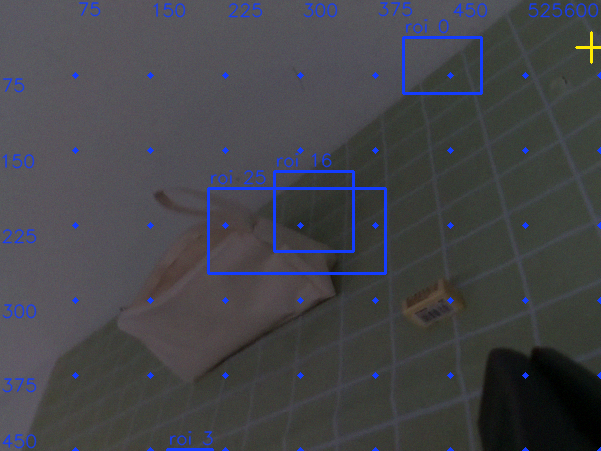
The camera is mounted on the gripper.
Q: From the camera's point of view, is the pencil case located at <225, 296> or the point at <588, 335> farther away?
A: pencil case located at <225, 296>
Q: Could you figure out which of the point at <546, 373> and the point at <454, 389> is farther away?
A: point at <454, 389>
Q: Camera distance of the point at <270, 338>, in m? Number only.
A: 0.511
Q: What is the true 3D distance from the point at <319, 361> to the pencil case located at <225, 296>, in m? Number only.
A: 0.090
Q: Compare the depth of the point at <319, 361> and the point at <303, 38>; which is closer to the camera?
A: point at <319, 361>
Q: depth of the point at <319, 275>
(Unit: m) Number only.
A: 0.454
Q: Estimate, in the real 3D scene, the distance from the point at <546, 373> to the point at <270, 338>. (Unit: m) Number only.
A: 0.420
